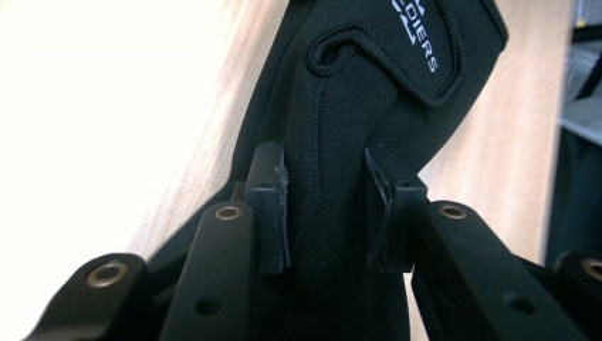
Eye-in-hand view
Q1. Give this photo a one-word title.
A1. Grasp

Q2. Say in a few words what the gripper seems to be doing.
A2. Gripping a black fabric item

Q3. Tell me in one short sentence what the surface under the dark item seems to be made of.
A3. It seems to be made of light wood or a wood-look laminate.

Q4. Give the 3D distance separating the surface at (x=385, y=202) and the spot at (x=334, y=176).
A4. 0.7 inches or so.

